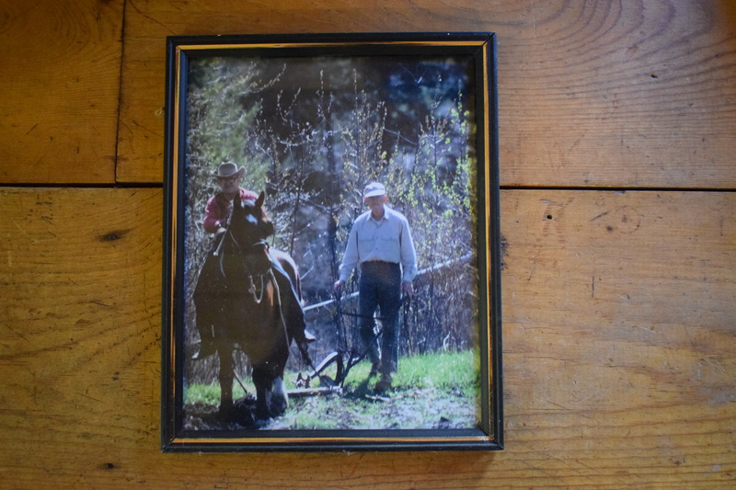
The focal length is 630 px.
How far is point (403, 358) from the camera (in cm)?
42.8
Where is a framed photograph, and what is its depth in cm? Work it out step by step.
Location: (330, 242)
Opposite edges: (330, 36), (330, 448)
Apparent size = 448 - 36 = 412 px
Physical size ≈ 28.0 cm
Depth = focal length · physical size / apparent size = 630 · 28.0 / 412 = 42.8 cm
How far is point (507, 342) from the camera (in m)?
0.43
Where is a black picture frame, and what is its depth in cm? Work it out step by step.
Location: (271, 109)
Opposite edges: (334, 36), (341, 448)
Apparent size = √((341 - 334)² + (448 - 36)²) = 412 px
Physical size ≈ 28.0 cm
Depth = focal length · physical size / apparent size = 630 · 28.0 / 412 = 42.8 cm
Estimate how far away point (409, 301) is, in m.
0.43
